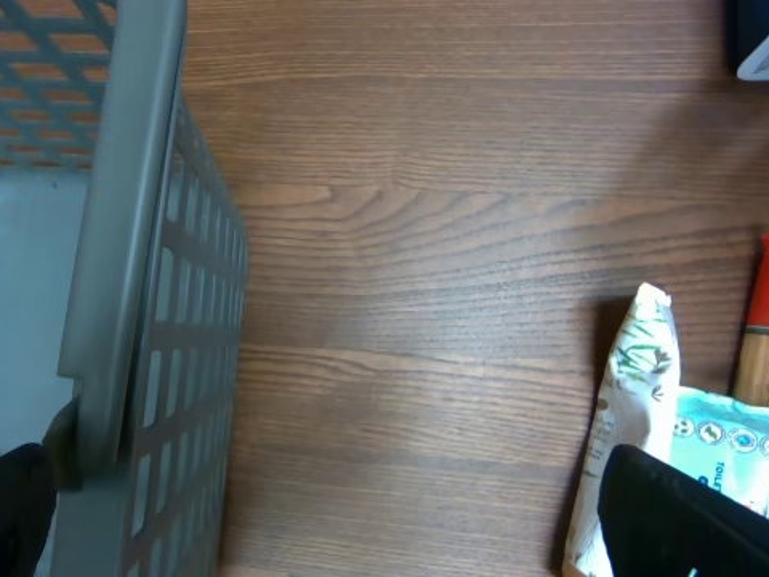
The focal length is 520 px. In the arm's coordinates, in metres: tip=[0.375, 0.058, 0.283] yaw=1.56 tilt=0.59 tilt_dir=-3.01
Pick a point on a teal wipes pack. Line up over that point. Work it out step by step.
Teal wipes pack: at (737, 441)
Where the gripper would land: (352, 384)
Gap right in the image ≈ 0.234 m
Gap up in the image ≈ -0.029 m
Image right, in the arm's axes = (cos(yaw), sin(yaw)) = (cos(1.56), sin(1.56)) = (0.011, 1.000)
Image up, in the arm's axes = (-sin(yaw), cos(yaw)) = (-1.000, 0.011)
Move = gap right · image right + gap up · image up = 0.234 · (0.011, 1.000) + (-0.029) · (-1.000, 0.011) = (0.032, 0.234) m
New position = tip + move = (0.375, 0.058) + (0.032, 0.234) = (0.407, 0.292) m
Distance to move = √(0.032² + 0.234²) = 0.236 m
Lined up before moving (within 0.02 m)? 0.236 ≥ 0.02, so no
